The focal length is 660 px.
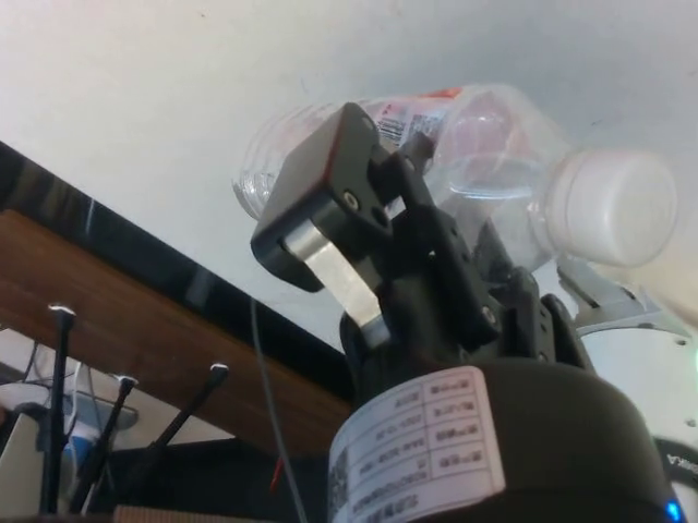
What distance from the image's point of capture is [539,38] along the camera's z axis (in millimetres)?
418

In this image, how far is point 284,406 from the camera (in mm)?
1181

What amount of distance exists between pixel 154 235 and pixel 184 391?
57.9cm

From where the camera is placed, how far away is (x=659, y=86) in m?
0.430

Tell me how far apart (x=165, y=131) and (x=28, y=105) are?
12.0 centimetres

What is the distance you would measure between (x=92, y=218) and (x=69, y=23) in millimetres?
389

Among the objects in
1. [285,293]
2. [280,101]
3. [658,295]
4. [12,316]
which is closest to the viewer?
[280,101]

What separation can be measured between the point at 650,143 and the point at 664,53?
0.077 m

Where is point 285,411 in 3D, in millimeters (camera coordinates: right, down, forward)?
(-119, 250, 1200)

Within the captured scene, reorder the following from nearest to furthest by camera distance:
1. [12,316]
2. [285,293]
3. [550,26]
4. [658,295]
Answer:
[550,26] < [658,295] < [285,293] < [12,316]

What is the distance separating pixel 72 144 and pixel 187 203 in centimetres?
11.3

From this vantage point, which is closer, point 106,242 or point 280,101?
point 280,101

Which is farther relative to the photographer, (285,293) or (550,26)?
(285,293)

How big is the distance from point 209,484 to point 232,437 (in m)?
0.149

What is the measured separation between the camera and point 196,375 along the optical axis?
1.151 metres

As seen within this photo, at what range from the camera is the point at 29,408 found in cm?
140.4

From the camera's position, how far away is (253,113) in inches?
20.73

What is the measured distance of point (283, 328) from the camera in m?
0.963

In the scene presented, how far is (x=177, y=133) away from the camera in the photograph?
1.854 feet

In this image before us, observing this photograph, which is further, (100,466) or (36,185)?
(100,466)

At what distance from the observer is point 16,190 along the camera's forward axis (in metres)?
0.830

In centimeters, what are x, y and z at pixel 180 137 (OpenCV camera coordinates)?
(-14.6, -11.6, 56.9)

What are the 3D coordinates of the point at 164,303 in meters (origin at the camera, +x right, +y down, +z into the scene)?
(-0.264, 0.042, 0.937)
